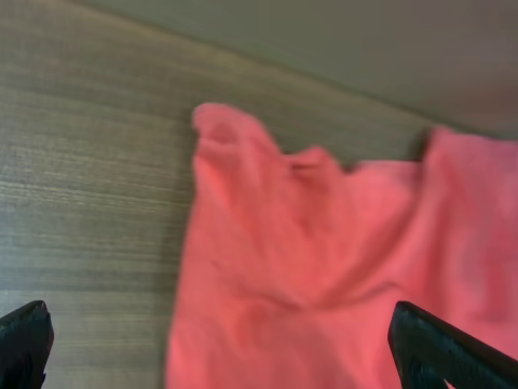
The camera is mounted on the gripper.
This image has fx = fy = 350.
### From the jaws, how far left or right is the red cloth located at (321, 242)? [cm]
I'd say 8.0 cm right.

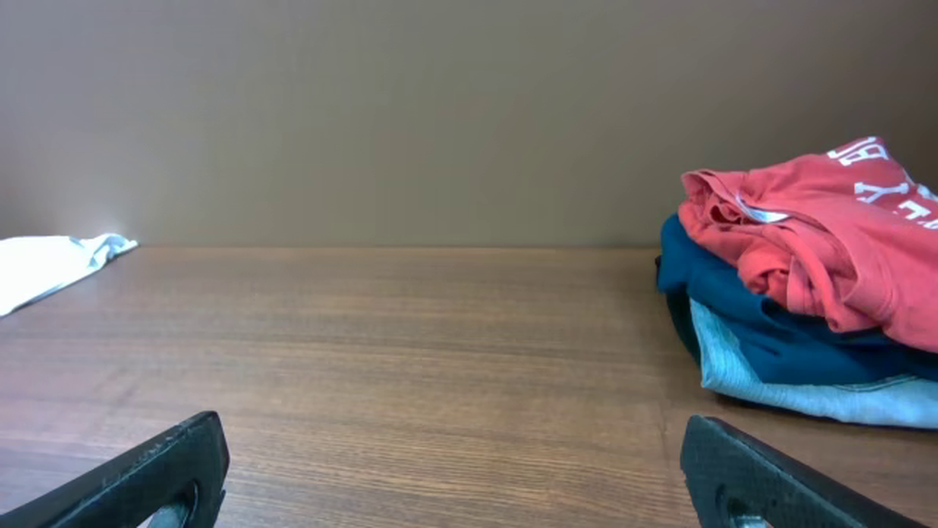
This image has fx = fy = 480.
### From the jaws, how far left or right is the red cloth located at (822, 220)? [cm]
I'd say 25.6 cm right.

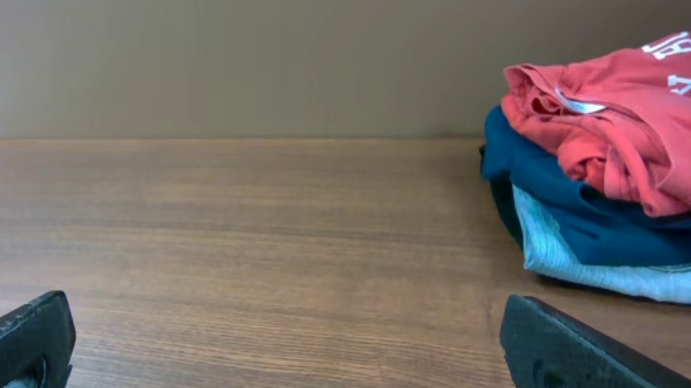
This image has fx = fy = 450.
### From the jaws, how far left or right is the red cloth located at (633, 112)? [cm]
I'd say 25.5 cm right.

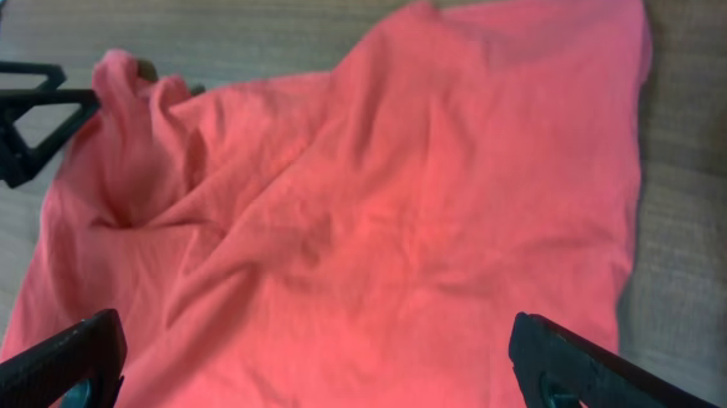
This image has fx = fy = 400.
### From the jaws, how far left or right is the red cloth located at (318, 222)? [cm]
I'd say 0.7 cm left.

